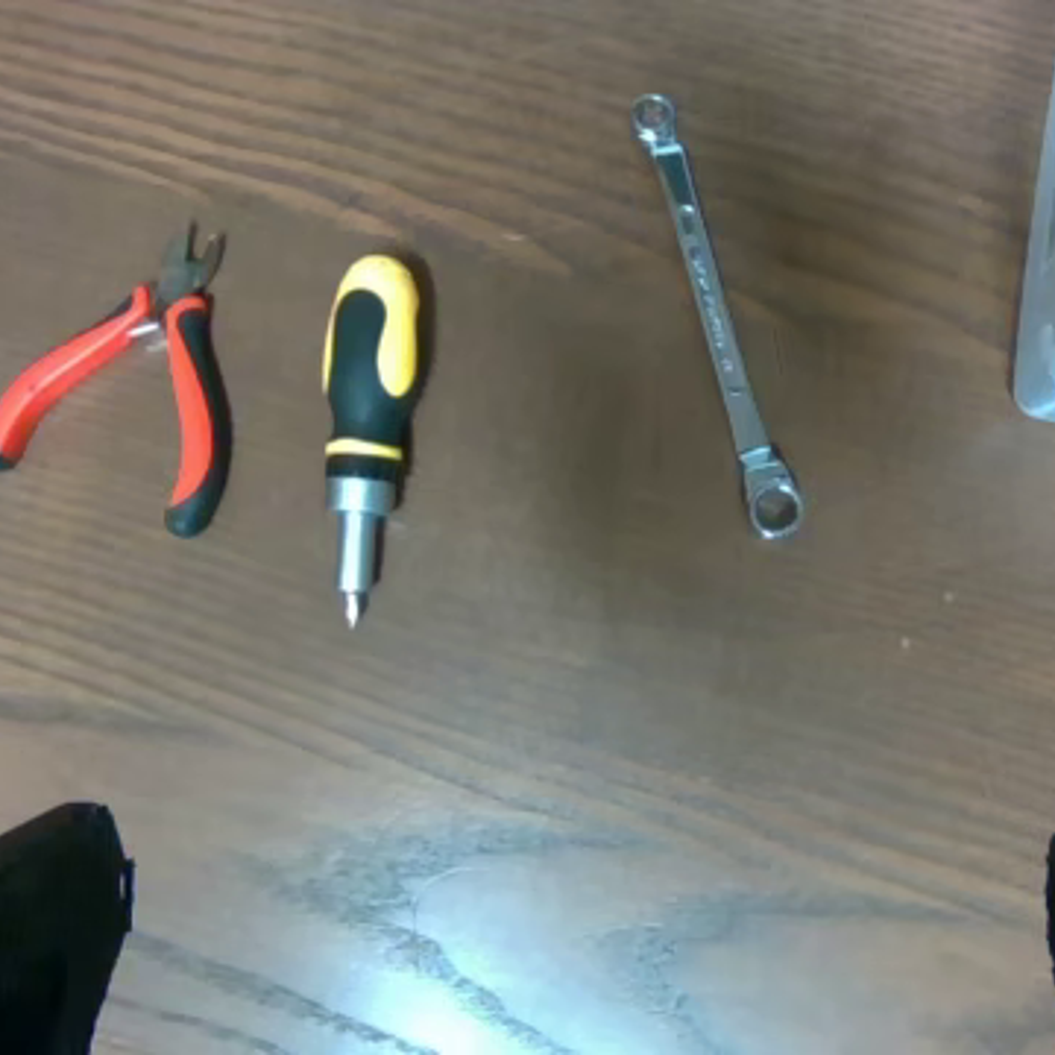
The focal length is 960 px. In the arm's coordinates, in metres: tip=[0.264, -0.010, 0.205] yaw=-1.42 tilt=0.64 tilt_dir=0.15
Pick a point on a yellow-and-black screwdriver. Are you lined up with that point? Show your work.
Yellow-and-black screwdriver: at (370, 347)
Going straight down, the gripper lands at: (583, 758)
Gap right in the image: about -0.068 m
Gap up in the image: about 0.129 m
Image right, in the arm's axes = (cos(yaw), sin(yaw)) = (cos(-1.42), sin(-1.42)) = (0.150, -0.989)
Image up, in the arm's axes = (-sin(yaw), cos(yaw)) = (0.989, 0.150)
Move = gap right * image right + gap up * image up = -0.068 * (0.150, -0.989) + 0.129 * (0.989, 0.150) = (0.117, 0.087) m
Target = tip + move = (0.264, -0.010) + (0.117, 0.087) = (0.381, 0.077) m
Distance to move = sqrt(0.117^2 + 0.087^2) = 0.146 m
Lined up (within 0.02 m)? 0.146 >= 0.02, so no
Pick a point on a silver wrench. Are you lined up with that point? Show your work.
Silver wrench: at (775, 502)
Going straight down, the gripper lands at: (583, 758)
Gap right in the image: about 0.063 m
Gap up in the image: about 0.084 m
Image right, in the arm's axes = (cos(yaw), sin(yaw)) = (cos(-1.42), sin(-1.42)) = (0.150, -0.989)
Image up, in the arm's axes = (-sin(yaw), cos(yaw)) = (0.989, 0.150)
Move = gap right * image right + gap up * image up = 0.063 * (0.150, -0.989) + 0.084 * (0.989, 0.150) = (0.093, -0.050) m
Target = tip + move = (0.264, -0.010) + (0.093, -0.050) = (0.357, -0.060) m
Distance to move = sqrt(0.093^2 + (-0.050)^2) = 0.106 m
Lined up (within 0.02 m)? 0.106 >= 0.02, so no
